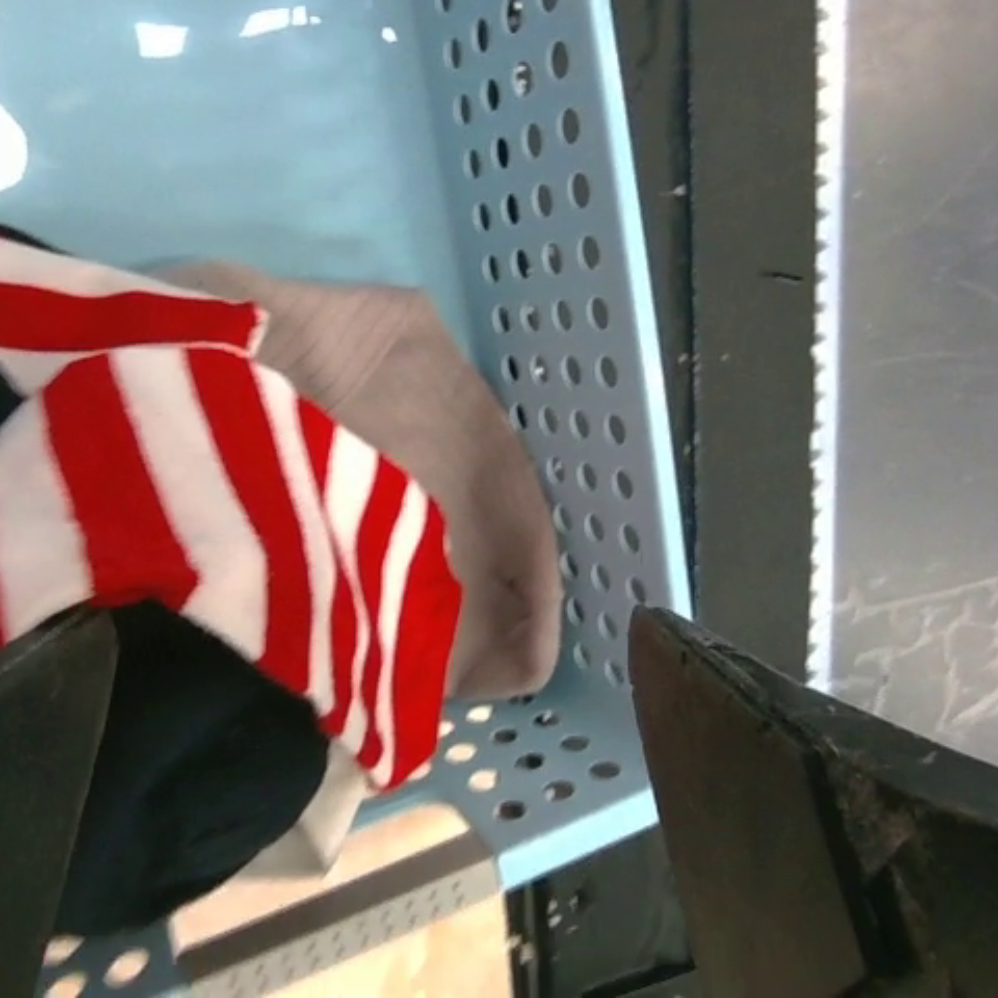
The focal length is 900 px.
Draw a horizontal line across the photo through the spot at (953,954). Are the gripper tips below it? No.
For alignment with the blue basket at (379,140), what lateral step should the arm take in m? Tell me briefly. Should be 0.002m right.
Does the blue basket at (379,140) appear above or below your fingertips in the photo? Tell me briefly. In the photo, the blue basket at (379,140) is above the fingertips.
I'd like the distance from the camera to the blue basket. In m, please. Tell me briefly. Approximately 0.262m.
